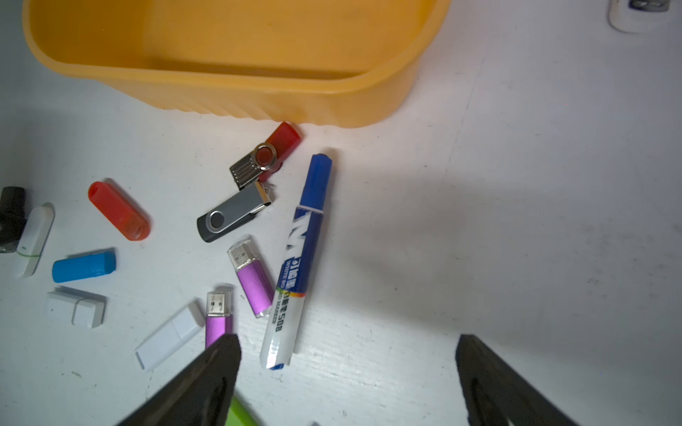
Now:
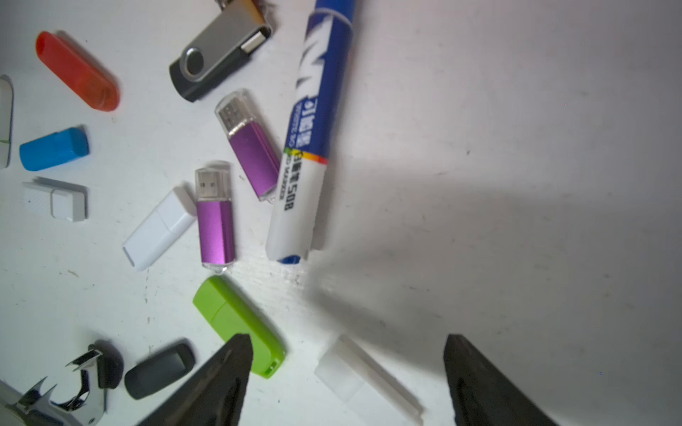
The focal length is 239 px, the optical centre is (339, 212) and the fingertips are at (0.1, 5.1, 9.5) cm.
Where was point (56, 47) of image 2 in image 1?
[106, 193]
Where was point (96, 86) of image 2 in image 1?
[135, 224]
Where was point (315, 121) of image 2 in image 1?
[298, 272]
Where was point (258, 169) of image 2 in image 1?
[257, 293]
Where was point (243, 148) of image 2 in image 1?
[246, 278]
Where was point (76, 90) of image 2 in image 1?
[117, 225]
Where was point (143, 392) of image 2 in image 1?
out of view
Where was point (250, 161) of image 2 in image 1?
[250, 287]
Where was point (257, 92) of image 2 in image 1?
[258, 237]
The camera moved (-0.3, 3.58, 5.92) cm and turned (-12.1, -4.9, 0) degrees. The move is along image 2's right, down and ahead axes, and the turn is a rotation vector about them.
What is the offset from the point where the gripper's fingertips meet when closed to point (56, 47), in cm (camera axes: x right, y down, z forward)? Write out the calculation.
Same point in image 1: (106, 193)
Lens distortion: small, but non-square pixels can throw off triangulation
Estimated depth ≈ 13.9 cm
Right of the camera ≈ -16.5 cm
Down from the camera ≈ -8.9 cm
Offset = (right, down, depth) − fingertips = (-16.5, -8.9, 13.9) − (0.1, 5.1, 9.5) = (-16.6, -14.0, 4.4) cm
Between the fingers? no
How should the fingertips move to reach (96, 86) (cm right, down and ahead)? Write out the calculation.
Same point in image 1: (135, 224)
Lens distortion: small, but non-square pixels can throw off triangulation
Estimated depth ≈ 13.5 cm
Right of the camera ≈ -13.8 cm
Down from the camera ≈ -6.7 cm
Offset = (right, down, depth) − fingertips = (-13.8, -6.7, 13.5) − (0.1, 5.1, 9.5) = (-13.9, -11.8, 4.0) cm
Between the fingers? no
